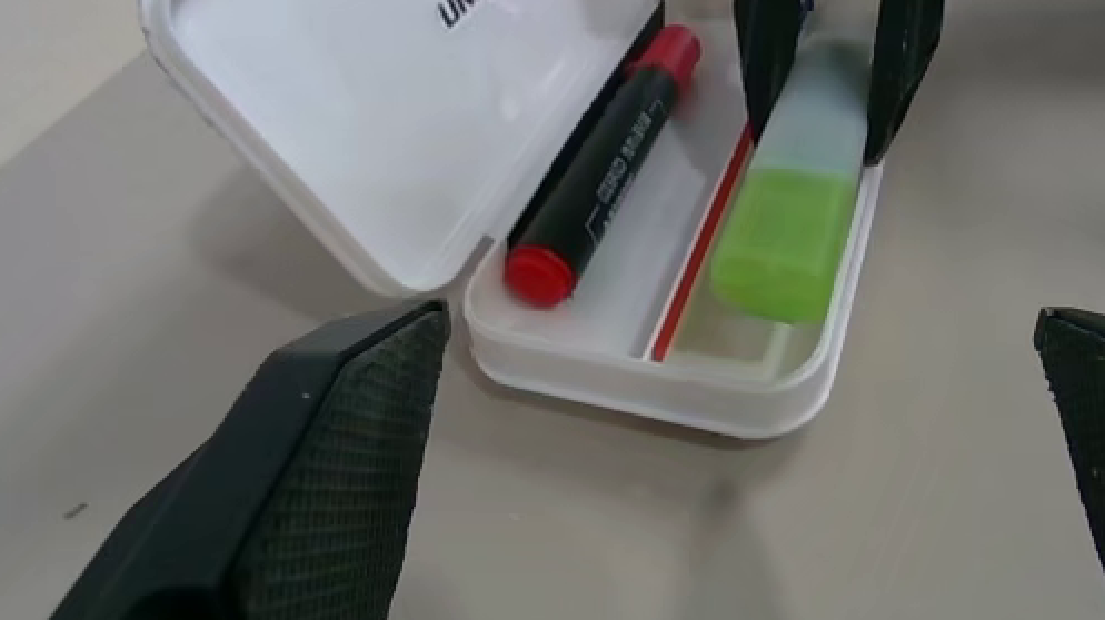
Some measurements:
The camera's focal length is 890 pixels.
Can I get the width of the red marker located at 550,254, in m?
0.014 m
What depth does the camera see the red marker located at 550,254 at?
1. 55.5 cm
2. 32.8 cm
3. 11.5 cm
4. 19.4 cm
4
